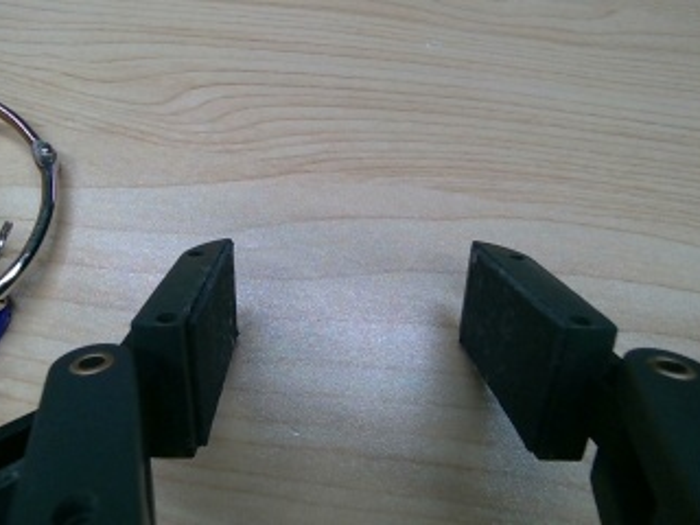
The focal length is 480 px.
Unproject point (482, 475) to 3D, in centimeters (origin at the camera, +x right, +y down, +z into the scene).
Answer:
(2.6, 4.3, 9.7)

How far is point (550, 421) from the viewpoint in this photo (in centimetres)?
7.3

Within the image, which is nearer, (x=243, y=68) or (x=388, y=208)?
(x=388, y=208)

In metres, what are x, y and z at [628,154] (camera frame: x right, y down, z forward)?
(0.080, -0.031, 0.143)

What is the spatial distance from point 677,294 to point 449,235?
0.06 m

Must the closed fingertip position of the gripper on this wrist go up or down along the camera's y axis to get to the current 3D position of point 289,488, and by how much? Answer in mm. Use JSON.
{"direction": "down", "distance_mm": 38}

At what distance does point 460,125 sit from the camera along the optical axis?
14.5cm

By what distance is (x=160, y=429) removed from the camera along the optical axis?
68mm

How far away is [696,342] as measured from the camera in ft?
0.38

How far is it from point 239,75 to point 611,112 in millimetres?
116

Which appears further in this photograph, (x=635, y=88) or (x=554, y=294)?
(x=635, y=88)

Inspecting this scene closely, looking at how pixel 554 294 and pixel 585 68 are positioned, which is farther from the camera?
pixel 585 68

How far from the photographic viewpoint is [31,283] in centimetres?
10.9

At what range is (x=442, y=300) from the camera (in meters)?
0.12

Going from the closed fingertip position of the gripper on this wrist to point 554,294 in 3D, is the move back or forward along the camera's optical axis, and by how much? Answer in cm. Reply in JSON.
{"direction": "back", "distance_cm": 3.6}

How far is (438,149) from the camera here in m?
0.14

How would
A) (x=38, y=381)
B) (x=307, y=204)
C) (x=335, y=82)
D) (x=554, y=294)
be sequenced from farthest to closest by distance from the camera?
(x=335, y=82)
(x=307, y=204)
(x=38, y=381)
(x=554, y=294)

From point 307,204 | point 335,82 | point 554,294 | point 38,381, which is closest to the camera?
point 554,294

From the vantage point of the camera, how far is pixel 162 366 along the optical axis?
0.215ft

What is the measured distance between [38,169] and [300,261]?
0.258 ft

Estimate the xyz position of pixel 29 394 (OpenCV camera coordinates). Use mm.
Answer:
(-69, 28, 96)

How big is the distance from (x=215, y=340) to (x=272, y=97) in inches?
3.63

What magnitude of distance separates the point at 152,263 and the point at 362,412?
6.2 centimetres

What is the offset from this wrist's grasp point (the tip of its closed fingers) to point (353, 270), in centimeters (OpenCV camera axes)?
(0.1, -0.5, 0.5)

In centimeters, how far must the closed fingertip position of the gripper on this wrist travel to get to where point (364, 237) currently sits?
1.7

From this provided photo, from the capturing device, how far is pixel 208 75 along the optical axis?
0.15 meters

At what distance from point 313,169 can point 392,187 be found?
2.2cm
